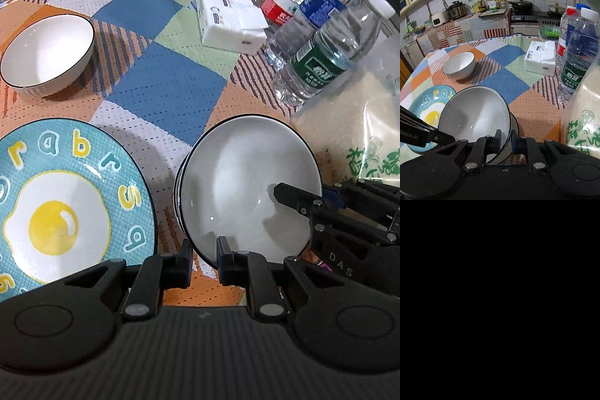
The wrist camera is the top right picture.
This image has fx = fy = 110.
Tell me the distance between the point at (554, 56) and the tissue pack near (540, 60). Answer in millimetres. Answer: About 47 millimetres.
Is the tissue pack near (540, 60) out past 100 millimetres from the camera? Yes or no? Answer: yes
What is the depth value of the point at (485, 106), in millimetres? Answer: Somewhere near 183 millimetres.
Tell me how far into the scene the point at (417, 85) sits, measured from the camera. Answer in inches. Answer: Approximately 17.6 inches.
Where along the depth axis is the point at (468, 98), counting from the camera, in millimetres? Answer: 183 millimetres.
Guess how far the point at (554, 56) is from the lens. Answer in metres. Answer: 0.302 metres, roughly.
